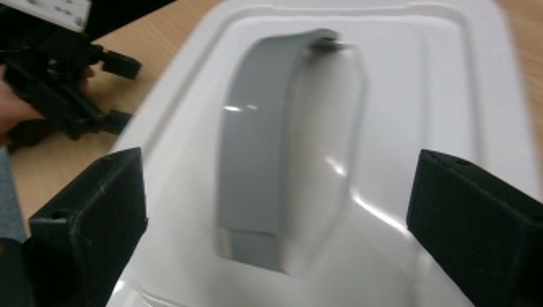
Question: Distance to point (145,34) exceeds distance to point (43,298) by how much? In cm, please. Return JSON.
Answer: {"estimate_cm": 40.9}

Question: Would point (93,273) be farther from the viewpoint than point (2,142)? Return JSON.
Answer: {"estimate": false}

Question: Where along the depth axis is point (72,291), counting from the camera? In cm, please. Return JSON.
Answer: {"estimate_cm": 6.5}

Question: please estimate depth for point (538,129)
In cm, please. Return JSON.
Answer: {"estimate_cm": 31.0}

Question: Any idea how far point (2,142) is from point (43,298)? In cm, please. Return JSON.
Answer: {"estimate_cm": 36.7}

